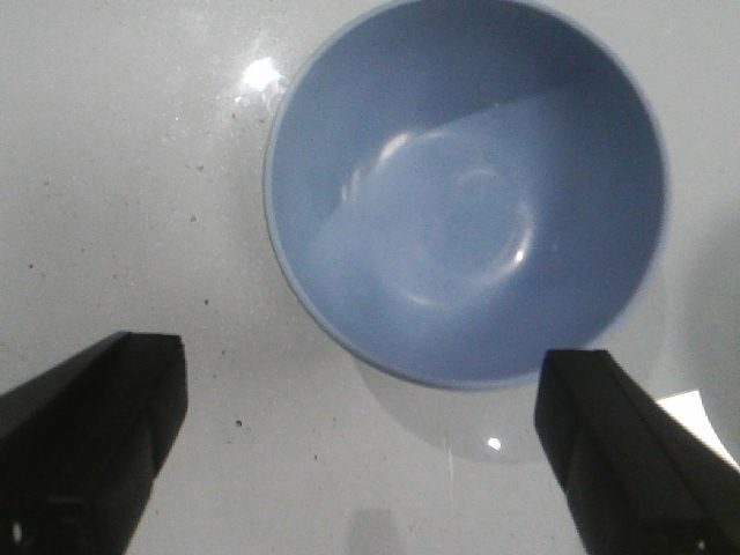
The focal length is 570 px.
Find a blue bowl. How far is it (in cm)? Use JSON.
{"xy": [466, 182], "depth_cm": 24.6}
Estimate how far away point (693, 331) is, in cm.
23.0
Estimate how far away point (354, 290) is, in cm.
23.8
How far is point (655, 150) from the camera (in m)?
0.189
